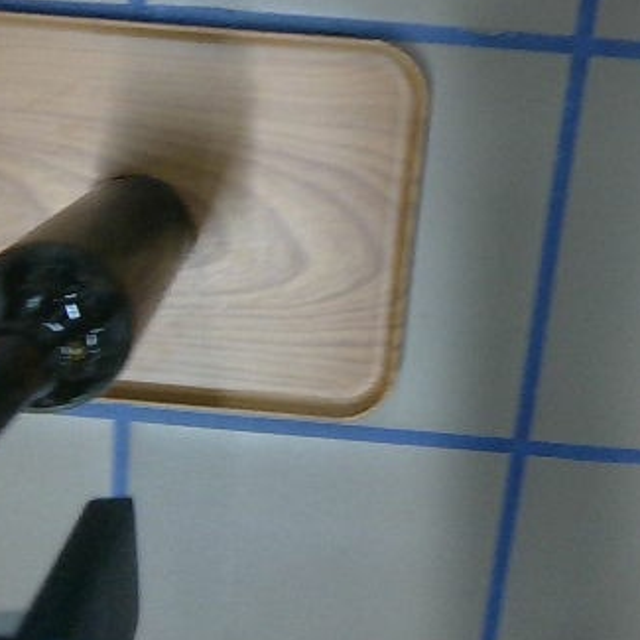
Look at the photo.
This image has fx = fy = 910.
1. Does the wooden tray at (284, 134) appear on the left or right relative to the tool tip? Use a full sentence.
To reach the wooden tray, the hand has to go left.
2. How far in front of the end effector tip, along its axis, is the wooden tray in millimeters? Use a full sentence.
To be level with the wooden tray, the gripper must still advance 356 millimetres.
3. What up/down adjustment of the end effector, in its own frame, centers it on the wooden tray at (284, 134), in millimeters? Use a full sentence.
The up/down offset of the wooden tray at (284, 134) from the tool axis, in gripper coordinates, is 52 millimetres up.
